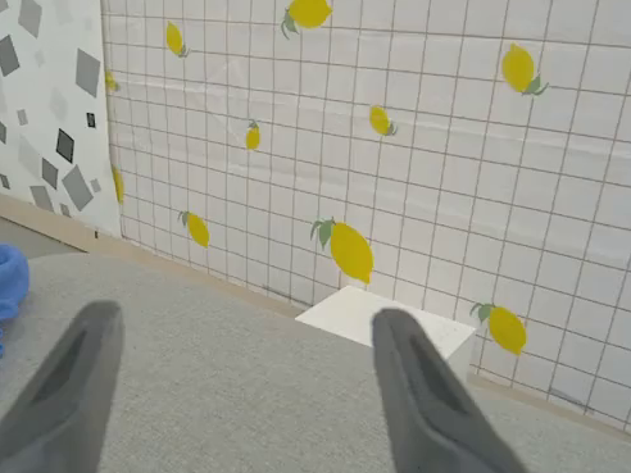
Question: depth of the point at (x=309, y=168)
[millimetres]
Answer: 1041 millimetres

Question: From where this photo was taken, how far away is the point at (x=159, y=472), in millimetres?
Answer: 315 millimetres

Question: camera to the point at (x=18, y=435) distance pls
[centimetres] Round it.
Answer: 7 centimetres

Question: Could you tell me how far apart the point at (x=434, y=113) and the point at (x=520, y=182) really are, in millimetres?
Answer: 146 millimetres

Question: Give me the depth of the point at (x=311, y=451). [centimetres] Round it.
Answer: 34 centimetres

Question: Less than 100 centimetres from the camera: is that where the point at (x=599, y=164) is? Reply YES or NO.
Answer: YES

